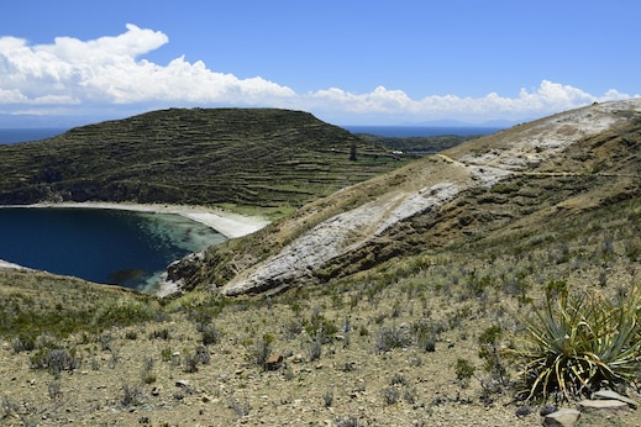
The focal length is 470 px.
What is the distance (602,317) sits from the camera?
9.57 metres

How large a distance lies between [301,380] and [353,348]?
7.95ft

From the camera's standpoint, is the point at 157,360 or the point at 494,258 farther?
the point at 494,258

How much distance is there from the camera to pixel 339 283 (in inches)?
1207

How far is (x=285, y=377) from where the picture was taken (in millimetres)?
12106

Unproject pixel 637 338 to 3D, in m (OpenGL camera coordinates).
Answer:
(6.51, -2.57, -9.63)

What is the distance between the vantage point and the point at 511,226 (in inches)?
1344

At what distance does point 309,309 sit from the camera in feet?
66.1

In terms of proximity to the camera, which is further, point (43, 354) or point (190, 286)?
point (190, 286)

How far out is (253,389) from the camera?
11599 millimetres

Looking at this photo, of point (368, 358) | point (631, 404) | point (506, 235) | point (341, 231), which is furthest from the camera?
point (341, 231)

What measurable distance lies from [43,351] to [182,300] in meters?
17.8

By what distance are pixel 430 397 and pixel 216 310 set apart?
46.0 feet

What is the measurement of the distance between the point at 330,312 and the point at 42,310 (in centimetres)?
1931

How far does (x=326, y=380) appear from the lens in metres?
11.7

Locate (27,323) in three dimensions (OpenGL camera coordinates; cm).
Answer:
(-1336, -505, -2116)

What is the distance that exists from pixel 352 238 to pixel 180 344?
23097mm

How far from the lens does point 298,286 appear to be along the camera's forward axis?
34459mm

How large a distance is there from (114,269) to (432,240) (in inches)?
2425

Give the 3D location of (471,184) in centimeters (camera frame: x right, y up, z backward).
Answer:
(1303, 250, -4039)

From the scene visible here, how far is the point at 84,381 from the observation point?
41.6 feet

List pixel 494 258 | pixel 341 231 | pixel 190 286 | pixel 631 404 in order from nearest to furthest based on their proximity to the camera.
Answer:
pixel 631 404 → pixel 494 258 → pixel 341 231 → pixel 190 286

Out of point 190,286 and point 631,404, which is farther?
point 190,286
